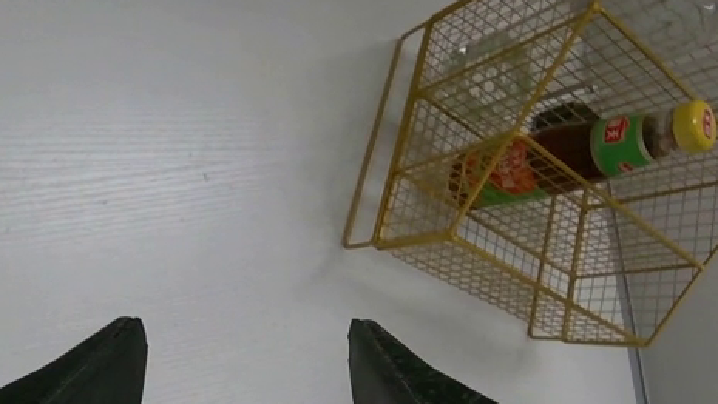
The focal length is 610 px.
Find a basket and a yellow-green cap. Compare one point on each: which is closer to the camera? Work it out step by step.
Basket: at (593, 264), depth ≈ 67.7 cm
Yellow-green cap: at (695, 127), depth ≈ 37.1 cm
Compare the depths: 37.1 < 67.7
Answer: yellow-green cap
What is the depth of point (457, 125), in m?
0.556
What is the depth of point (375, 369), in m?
0.114
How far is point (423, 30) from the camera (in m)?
0.548
